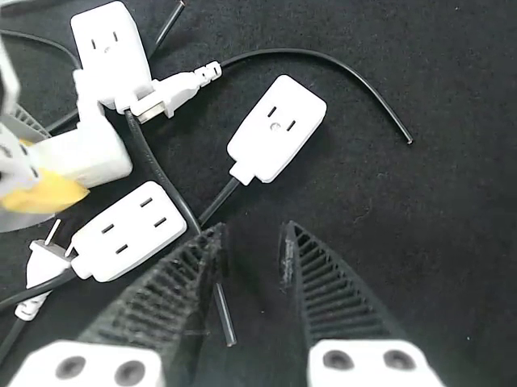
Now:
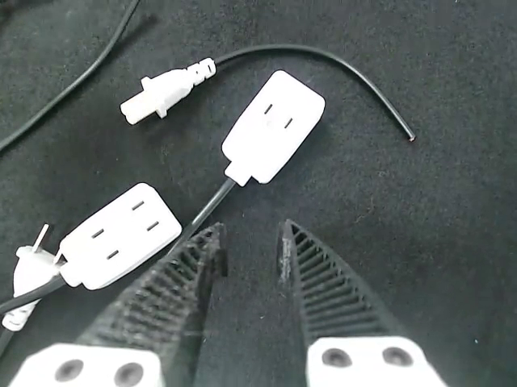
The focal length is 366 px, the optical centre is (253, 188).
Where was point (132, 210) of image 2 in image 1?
[140, 206]
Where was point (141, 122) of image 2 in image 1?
[149, 122]
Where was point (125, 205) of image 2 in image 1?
[134, 202]
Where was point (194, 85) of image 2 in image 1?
[200, 86]
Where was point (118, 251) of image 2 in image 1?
[127, 245]
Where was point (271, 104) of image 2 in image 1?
[275, 107]
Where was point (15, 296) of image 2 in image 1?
[28, 287]
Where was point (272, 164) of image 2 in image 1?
[275, 165]
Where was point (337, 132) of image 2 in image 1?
[338, 135]
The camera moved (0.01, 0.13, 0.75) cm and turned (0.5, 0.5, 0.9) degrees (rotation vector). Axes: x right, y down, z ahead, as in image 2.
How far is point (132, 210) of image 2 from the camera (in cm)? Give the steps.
Same point in image 1: (140, 206)
Lens distortion: small
Corrected for the turn = (140, 206) rotated by (-0.5, -0.5, -0.9) degrees = (137, 211)
Parallax in x = 137 - 132 = 5 px, too small to triangulate
Depth by eye: about 16.8 cm
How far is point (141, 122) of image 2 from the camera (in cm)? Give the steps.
Same point in image 1: (149, 122)
Lens distortion: small
Corrected for the turn = (149, 122) rotated by (-0.5, -0.5, -0.9) degrees = (145, 127)
Parallax in y = 127 - 122 = 5 px, too small to triangulate
Depth by eye: about 19.6 cm
